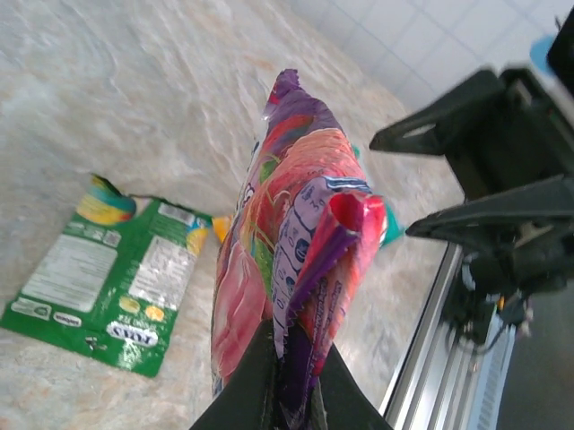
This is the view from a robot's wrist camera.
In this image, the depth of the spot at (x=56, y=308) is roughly 12 inches.
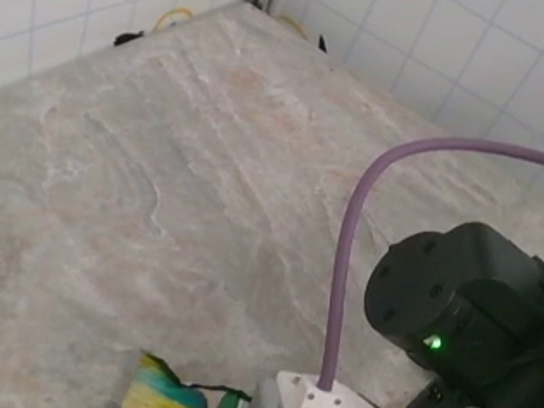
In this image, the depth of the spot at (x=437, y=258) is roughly 13 inches.
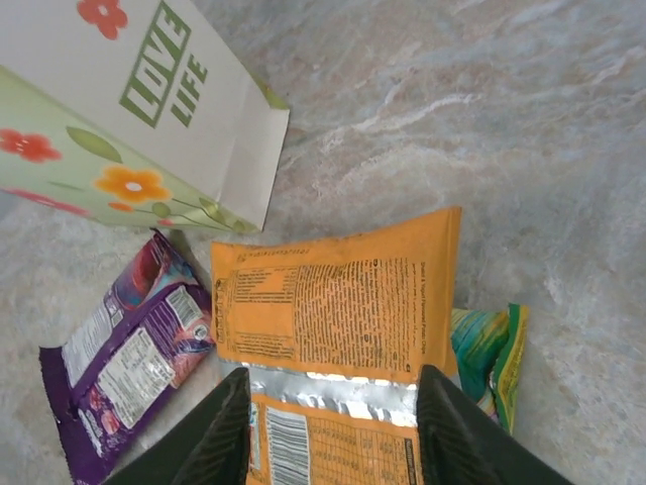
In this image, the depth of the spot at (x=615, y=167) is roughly 8 inches.
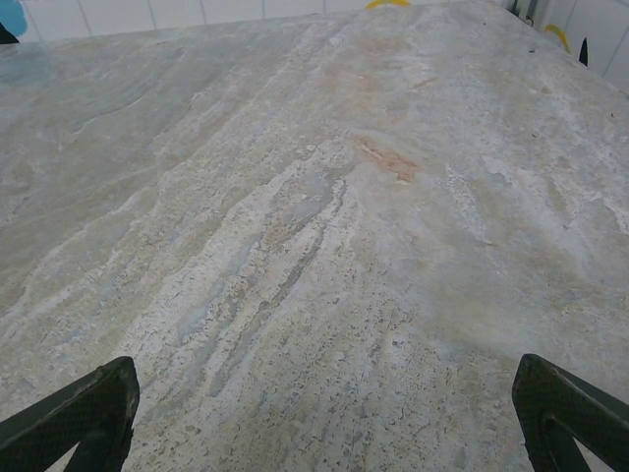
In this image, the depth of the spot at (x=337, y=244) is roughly 7 inches.
